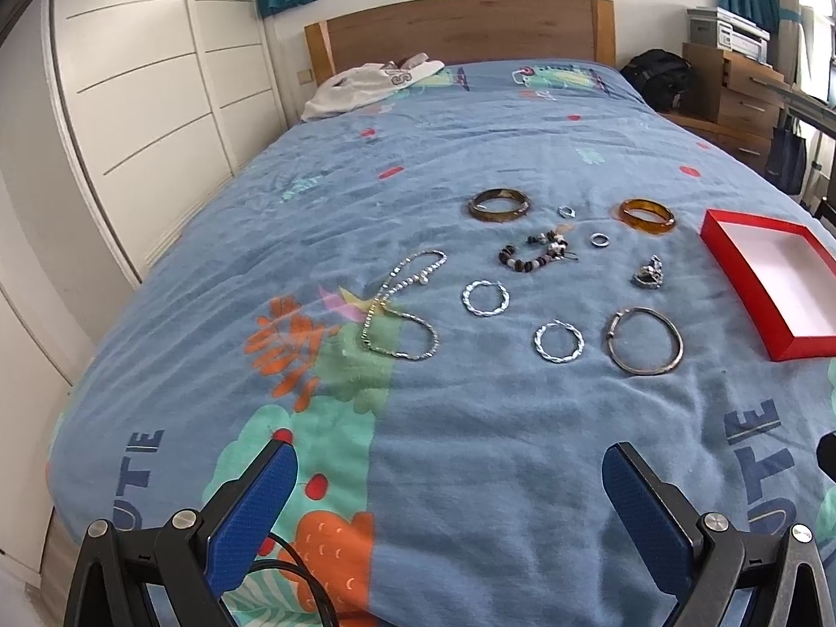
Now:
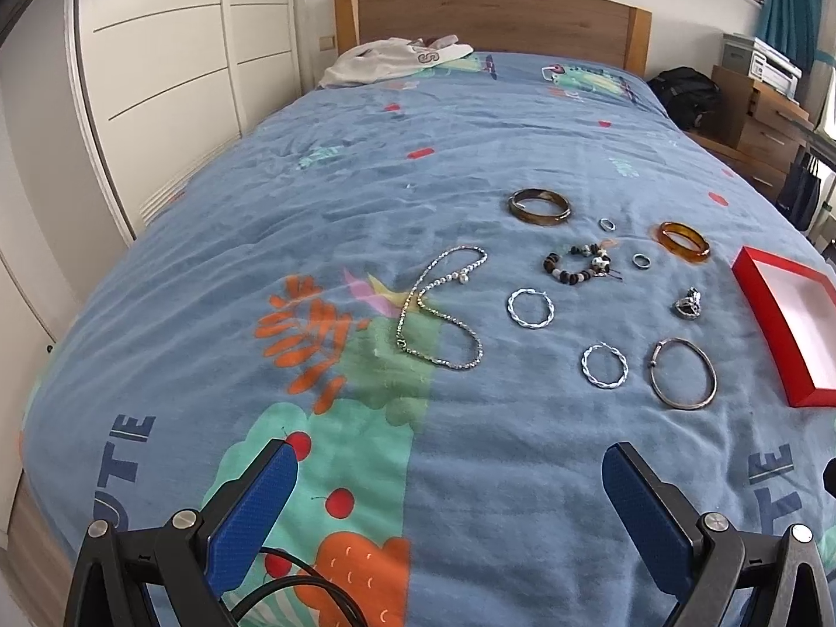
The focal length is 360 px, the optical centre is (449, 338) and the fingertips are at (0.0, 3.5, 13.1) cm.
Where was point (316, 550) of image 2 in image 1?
[296, 528]
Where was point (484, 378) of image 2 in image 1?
[440, 365]
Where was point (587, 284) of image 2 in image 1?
[543, 269]
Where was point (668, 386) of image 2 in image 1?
[628, 354]
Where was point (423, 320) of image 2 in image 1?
[386, 320]
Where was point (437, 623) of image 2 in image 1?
[400, 591]
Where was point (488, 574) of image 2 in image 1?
[445, 543]
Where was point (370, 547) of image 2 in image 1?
[339, 523]
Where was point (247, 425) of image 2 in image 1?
[240, 427]
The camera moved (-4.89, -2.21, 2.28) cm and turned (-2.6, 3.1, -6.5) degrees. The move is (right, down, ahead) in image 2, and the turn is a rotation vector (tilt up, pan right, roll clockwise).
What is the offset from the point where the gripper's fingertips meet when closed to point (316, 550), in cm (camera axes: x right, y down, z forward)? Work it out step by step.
In image 1: (296, 528)
Lens distortion: too large to triangulate
Estimated depth ≈ 18.2 cm
Right of the camera ≈ -8.1 cm
Down from the camera ≈ 13.0 cm
Offset = (right, down, depth) - fingertips = (-8.1, 13.0, 18.2) - (0.0, 3.5, 13.1) = (-8.1, 9.5, 5.1) cm
Between the fingers? no
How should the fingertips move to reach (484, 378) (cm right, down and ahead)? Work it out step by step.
In image 1: (440, 365)
Lens distortion: small
Corrected for the turn = (440, 365) rotated by (2.6, -3.1, 6.5) degrees = (418, 346)
Parallax in x = 418 - 484 = -66 px
Pixels from centre = 418 - 449 = -31 px
Depth = (focal length * move right - pixels from centre * move ahead) / parallax = (360 * (-4.89) - (-31) * 2.28) / (-66) = (-1760.4 - (-70.68)) / (-66) = -1689.72 / (-66) = 25.6 cm
Right of the camera = (x - centre x) * depth / focal length = (484 - 449) * 25.6 / 360 = 2.5 cm
Down from the camera = (y - centre y) * depth / focal length = (378 - 338) * 25.6 / 360 = 2.8 cm
Offset = (right, down, depth) - fingertips = (2.5, 2.8, 25.6) - (0.0, 3.5, 13.1) = (2.5, -0.7, 12.5) cm
Between the fingers? no
